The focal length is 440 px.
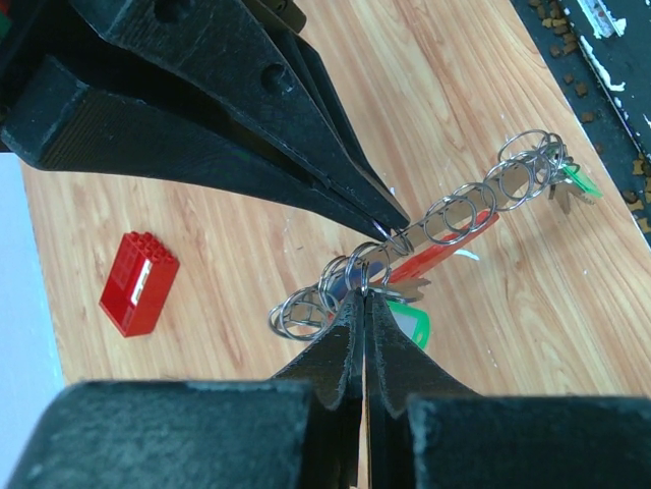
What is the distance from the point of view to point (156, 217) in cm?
52.9

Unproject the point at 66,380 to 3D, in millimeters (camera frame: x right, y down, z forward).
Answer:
(-358, 189, 644)

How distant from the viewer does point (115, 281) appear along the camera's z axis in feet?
1.75

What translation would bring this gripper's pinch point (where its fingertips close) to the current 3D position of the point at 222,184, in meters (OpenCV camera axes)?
(-0.043, -0.036, -0.020)

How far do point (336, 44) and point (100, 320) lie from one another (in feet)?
1.50

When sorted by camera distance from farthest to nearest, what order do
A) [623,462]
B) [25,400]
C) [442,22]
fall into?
[25,400]
[442,22]
[623,462]

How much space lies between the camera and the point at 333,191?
0.15 meters

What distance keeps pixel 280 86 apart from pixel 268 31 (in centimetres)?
3.2

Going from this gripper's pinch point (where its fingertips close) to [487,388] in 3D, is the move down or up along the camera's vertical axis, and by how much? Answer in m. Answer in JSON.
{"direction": "down", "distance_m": 0.082}

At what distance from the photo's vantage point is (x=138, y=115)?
0.321 feet

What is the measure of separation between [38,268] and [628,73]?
77.4cm

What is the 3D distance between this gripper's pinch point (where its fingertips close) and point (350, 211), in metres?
0.03

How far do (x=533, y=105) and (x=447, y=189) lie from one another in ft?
0.27

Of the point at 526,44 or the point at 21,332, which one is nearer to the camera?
the point at 526,44

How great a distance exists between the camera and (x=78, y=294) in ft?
2.07

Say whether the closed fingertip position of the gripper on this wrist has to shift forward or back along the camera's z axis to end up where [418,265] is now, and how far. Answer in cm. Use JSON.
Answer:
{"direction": "forward", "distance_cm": 2.8}

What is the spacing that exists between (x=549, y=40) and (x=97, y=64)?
0.30m

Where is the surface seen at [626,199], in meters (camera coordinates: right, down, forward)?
(0.190, -0.029, 0.259)

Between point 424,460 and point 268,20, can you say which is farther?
point 268,20

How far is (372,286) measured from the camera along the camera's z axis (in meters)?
0.16

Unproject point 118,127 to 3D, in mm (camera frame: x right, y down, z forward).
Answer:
(-43, -24, 97)

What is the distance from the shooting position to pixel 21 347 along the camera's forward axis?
639 mm

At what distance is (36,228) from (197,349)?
403 millimetres

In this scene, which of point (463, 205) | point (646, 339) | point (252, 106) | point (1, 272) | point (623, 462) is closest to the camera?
point (623, 462)

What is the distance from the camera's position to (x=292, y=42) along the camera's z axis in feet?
0.48

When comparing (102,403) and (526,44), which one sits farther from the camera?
(526,44)

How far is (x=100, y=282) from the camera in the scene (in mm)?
598
